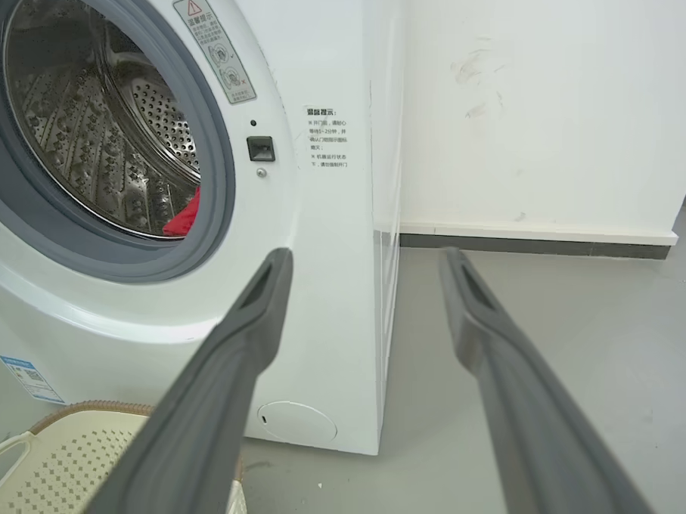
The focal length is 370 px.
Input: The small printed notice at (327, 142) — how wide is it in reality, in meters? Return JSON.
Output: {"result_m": 0.034}
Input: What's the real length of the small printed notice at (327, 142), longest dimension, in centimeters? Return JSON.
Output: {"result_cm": 4.8}
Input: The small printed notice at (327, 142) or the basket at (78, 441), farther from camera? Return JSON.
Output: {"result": "basket"}
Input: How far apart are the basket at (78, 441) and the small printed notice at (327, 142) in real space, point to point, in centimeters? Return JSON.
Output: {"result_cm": 55.1}
